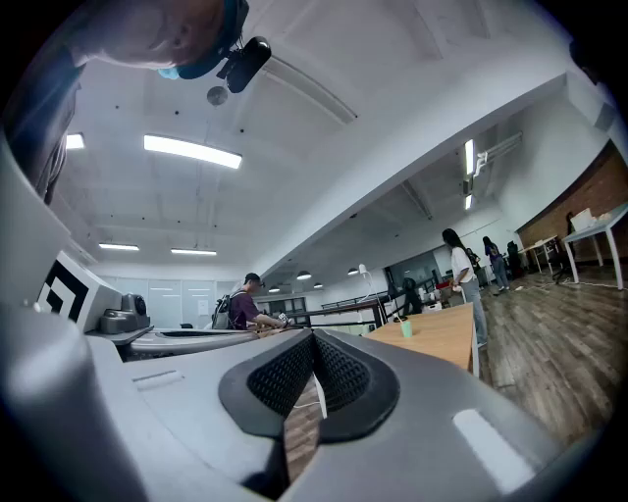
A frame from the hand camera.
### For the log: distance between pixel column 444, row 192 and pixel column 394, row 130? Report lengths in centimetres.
399.7 cm or so.

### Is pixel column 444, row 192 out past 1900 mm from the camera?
Yes.

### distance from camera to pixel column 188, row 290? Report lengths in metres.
Approximately 3.776 m.

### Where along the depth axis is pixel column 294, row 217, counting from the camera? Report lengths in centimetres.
Pixel column 294, row 217 sits about 285.6 cm away.

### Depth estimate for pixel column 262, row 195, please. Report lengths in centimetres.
325.5 cm, roughly.

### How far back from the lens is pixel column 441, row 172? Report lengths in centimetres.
It's about 283.7 cm away.

